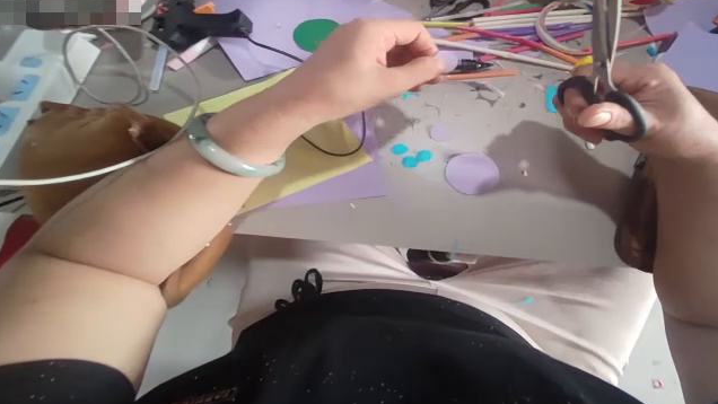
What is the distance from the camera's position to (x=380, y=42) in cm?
19.8

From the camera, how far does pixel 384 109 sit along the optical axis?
13.31 inches

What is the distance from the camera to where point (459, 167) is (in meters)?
0.33

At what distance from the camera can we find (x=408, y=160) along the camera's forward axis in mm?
332

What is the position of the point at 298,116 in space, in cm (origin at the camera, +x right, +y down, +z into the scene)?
(-3.5, -6.7, 20.6)

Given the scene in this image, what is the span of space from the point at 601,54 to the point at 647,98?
6.2 centimetres

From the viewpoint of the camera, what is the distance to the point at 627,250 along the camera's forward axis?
1.013 ft

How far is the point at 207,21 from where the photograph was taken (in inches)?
13.12

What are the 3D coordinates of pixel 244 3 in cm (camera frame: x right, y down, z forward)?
(-12.4, -28.1, 34.6)

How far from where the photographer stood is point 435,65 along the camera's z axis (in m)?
0.21

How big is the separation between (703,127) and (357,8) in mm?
345

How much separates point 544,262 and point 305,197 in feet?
1.19

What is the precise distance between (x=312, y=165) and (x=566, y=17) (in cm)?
35.3

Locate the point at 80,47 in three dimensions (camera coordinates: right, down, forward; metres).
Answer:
(-0.267, -0.198, 0.341)

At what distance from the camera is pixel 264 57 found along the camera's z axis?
0.35m

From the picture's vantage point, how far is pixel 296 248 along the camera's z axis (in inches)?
20.29

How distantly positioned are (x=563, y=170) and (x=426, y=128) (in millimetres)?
142
